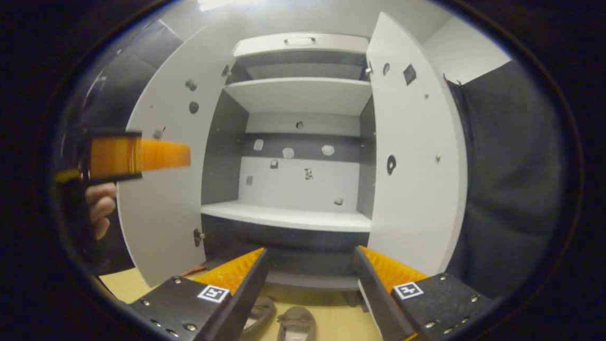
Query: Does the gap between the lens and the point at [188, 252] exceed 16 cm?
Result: Yes.
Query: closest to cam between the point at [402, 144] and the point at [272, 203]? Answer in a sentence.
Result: The point at [402, 144] is nearer.
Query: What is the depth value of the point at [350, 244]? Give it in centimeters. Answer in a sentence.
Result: I'd say 59.4 cm.
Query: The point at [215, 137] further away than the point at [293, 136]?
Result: No.
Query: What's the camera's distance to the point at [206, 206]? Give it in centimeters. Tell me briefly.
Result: Depth: 44.2 cm.
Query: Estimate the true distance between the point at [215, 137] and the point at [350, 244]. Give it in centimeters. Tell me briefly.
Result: roughly 66.6 cm
